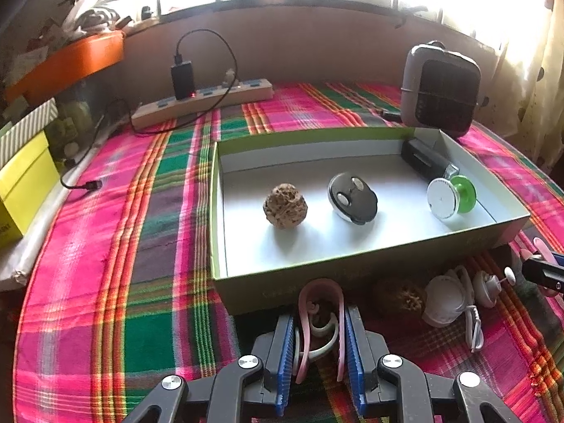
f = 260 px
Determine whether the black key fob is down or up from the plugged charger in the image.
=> down
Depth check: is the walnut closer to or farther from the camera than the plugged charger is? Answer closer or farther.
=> closer
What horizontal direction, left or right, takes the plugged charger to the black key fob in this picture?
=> right
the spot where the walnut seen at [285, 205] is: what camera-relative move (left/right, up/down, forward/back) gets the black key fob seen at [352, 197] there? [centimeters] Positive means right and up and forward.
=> (-4.4, -0.8, -1.5)
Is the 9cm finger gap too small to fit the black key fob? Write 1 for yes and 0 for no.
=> 0
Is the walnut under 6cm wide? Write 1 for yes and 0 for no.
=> 1
